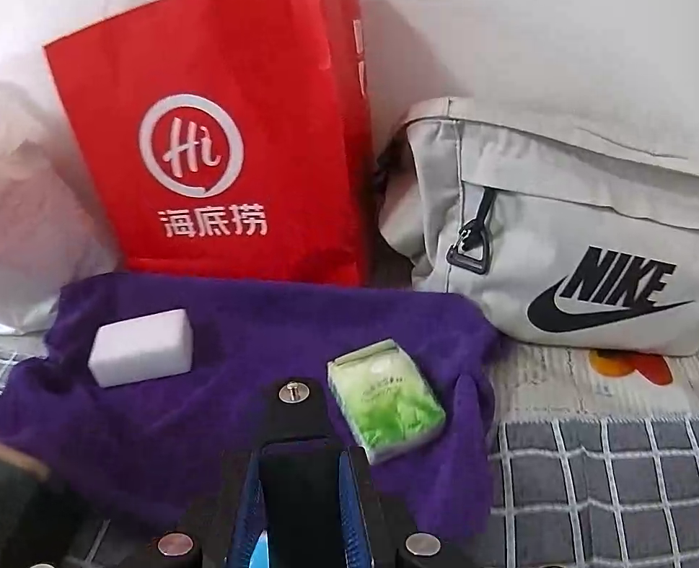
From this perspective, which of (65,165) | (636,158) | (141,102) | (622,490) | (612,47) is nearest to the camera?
(622,490)

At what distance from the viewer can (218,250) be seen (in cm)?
36.0

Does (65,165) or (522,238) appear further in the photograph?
(65,165)

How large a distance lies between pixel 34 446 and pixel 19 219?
21.4 cm

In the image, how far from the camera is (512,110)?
27.7 cm

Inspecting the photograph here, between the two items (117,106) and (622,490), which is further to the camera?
(117,106)

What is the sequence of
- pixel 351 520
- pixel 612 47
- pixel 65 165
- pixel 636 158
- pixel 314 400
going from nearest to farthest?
pixel 351 520, pixel 314 400, pixel 636 158, pixel 612 47, pixel 65 165

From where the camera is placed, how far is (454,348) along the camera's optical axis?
0.296 metres

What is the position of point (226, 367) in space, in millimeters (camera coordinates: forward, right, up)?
(329, -94, -64)

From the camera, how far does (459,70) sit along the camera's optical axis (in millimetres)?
359

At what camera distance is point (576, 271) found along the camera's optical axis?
0.946 feet

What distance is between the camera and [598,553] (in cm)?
19.4

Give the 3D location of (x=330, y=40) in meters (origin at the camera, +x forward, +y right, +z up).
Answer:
(0.254, -0.008, 0.157)

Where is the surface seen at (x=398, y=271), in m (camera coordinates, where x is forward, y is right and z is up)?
(0.418, 0.046, 0.012)

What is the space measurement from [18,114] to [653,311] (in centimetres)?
58.4

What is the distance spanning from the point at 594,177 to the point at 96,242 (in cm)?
43.4

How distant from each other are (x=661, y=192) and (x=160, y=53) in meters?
0.366

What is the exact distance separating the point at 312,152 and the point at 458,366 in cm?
17.4

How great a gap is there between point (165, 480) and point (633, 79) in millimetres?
515

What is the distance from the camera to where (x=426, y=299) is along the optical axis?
33.3 centimetres

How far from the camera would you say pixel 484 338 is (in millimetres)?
290

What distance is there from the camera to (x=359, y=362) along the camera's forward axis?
294mm
